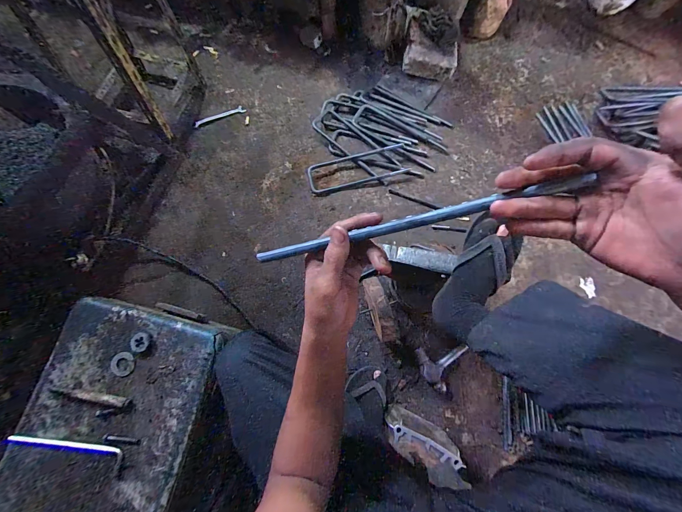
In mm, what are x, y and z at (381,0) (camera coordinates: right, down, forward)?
(146, -928, 1093)

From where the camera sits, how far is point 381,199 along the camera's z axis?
3.542 feet

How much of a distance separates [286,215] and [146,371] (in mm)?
648

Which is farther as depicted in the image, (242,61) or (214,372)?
(242,61)

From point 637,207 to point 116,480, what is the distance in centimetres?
82.3

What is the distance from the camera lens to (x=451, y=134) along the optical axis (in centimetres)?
116.6

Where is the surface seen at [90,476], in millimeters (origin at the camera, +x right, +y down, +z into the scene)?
(-448, 393, 535)

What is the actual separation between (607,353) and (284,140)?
1.122m

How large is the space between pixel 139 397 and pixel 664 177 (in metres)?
0.780

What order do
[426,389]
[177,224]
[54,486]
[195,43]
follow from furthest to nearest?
1. [195,43]
2. [177,224]
3. [426,389]
4. [54,486]

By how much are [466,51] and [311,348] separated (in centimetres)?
143.1

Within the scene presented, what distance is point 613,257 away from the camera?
24.2 cm

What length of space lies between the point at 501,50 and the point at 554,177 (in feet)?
4.672

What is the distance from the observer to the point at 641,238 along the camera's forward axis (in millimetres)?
224

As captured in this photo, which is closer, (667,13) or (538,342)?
(538,342)

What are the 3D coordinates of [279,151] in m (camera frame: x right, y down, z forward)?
(-0.235, -0.401, 1.150)

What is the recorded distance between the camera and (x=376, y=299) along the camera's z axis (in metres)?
0.823

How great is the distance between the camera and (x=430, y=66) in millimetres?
1127

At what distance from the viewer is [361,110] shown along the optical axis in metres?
1.171

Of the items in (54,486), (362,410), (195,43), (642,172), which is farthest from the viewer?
(195,43)

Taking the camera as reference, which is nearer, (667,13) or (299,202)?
(299,202)

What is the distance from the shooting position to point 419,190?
1093 millimetres

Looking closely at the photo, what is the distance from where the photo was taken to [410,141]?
1134 millimetres
